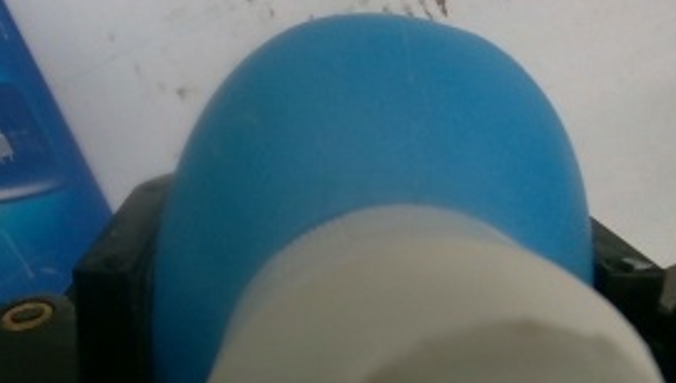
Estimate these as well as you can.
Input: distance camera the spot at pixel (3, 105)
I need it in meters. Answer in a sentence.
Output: The spot at pixel (3, 105) appears at a camera distance of 0.273 meters.
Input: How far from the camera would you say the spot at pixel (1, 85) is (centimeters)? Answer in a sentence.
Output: The z-distance from the camera to the spot at pixel (1, 85) is 27.8 centimeters.
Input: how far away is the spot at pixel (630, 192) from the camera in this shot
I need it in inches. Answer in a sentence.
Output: The camera sees the spot at pixel (630, 192) at a depth of 15.7 inches.
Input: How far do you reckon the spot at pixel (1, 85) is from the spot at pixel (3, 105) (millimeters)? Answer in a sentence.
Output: The spot at pixel (1, 85) and the spot at pixel (3, 105) are 14 millimeters apart.
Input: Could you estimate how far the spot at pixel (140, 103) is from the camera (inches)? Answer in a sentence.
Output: The range from the camera to the spot at pixel (140, 103) is 13.8 inches.
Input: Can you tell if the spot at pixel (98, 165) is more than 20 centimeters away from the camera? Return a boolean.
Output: true
